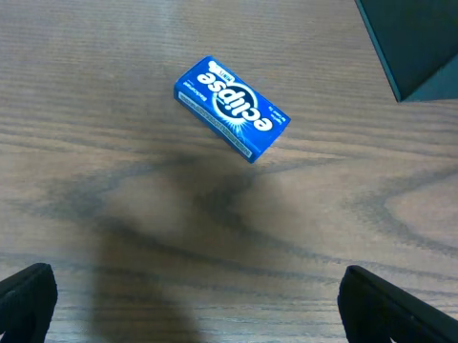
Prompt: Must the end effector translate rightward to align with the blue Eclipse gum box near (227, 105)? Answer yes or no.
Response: yes

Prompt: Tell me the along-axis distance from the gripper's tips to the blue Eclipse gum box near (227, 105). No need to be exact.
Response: 0.14 m

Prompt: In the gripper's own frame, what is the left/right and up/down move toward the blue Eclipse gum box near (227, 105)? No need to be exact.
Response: right 0.02 m, then up 0.02 m

